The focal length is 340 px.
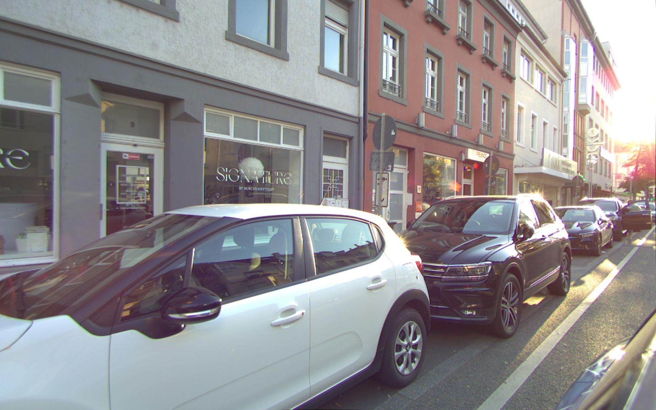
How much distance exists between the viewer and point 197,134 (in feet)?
19.8

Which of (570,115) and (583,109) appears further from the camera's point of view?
(583,109)

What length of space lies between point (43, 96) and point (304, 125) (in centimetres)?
464

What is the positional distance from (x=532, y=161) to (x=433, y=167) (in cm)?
637

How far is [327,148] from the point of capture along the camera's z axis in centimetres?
970

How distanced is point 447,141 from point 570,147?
1751cm

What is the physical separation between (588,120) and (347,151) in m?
31.2

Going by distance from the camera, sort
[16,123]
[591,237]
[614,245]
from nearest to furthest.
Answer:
[16,123] < [591,237] < [614,245]

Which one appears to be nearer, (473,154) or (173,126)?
(173,126)

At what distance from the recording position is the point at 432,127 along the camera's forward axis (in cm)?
1134

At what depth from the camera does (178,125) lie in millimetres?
5906

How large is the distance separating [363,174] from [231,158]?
5.57 meters

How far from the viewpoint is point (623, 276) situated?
22.8 ft

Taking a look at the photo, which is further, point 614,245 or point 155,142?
point 614,245

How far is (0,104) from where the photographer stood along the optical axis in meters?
4.33

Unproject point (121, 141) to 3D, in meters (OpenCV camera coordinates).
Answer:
(-3.38, -0.95, 5.67)

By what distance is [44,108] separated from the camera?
4.58 metres

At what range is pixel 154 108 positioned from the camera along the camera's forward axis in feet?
20.1

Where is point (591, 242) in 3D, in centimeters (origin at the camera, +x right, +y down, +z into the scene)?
(775, 115, 980)

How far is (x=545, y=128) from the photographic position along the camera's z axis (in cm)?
2086

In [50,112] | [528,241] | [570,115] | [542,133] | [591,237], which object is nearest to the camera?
[528,241]

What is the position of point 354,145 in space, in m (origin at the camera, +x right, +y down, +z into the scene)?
(0.80, -1.39, 8.83)

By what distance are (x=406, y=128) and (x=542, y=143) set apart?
14656 mm
